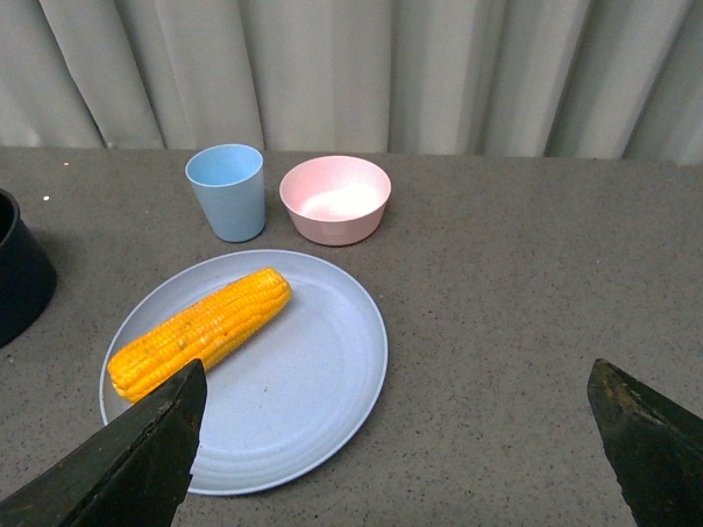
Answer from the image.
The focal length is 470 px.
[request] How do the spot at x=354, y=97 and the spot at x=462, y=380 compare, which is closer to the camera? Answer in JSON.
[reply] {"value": "spot at x=462, y=380"}
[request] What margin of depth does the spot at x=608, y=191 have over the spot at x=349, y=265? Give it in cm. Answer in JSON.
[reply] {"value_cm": 9}
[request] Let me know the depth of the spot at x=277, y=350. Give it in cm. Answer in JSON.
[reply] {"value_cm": 39}
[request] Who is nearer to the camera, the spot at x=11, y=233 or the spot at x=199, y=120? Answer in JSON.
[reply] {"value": "spot at x=11, y=233"}
